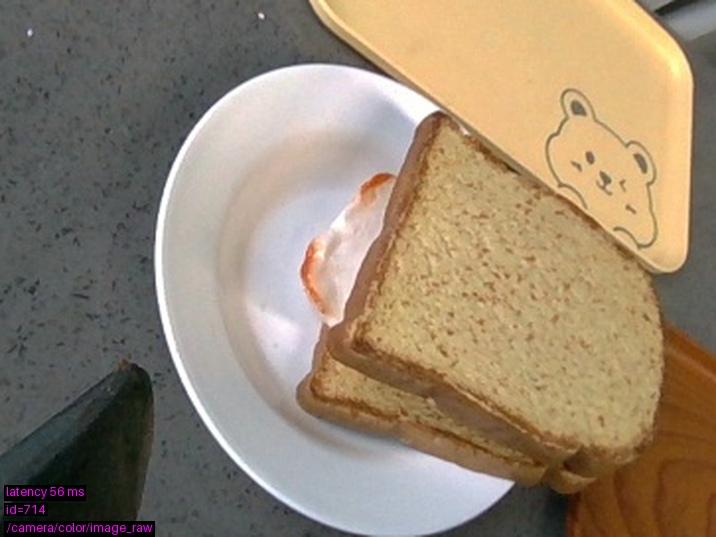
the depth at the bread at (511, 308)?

0.31 m

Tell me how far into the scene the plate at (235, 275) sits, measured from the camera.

0.32 m

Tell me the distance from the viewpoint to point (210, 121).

0.30 m

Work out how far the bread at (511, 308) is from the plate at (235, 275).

0.11 m

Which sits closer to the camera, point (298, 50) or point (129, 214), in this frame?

point (129, 214)

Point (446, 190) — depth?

0.32 m

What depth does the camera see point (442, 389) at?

0.29 m

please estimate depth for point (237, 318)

0.31 m

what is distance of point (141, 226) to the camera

0.31 m

